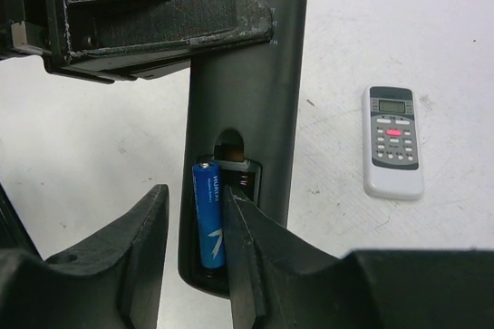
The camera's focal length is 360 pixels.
Q1. i need the depth for the white remote
A. 14.1 in B. 28.8 in
A1. A

Q2. Can you estimate how wide the white remote actually is?
A. 1.0 in B. 4.3 in C. 9.0 in D. 2.1 in
A2. D

Q3. How far back from the lens is the blue battery?
A. 1.5 in B. 2.8 in C. 0.8 in D. 5.4 in
A3. D

Q4. Distance, the blue battery located at column 207, row 172 to the white remote located at column 392, row 163?
A. 8.1 in B. 11.4 in
A4. B

